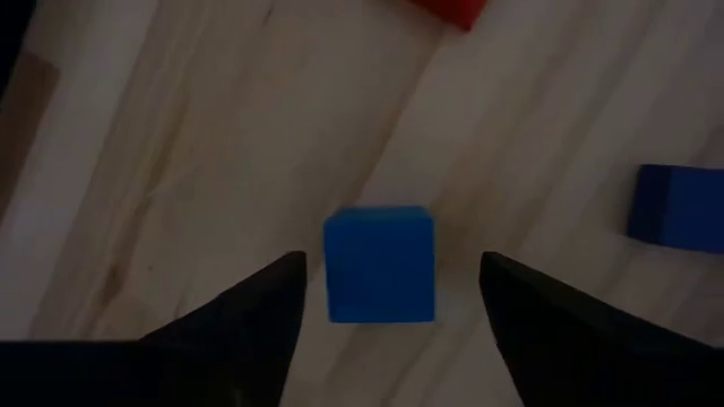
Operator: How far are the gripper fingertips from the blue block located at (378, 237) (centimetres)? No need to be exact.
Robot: Approx. 2 centimetres
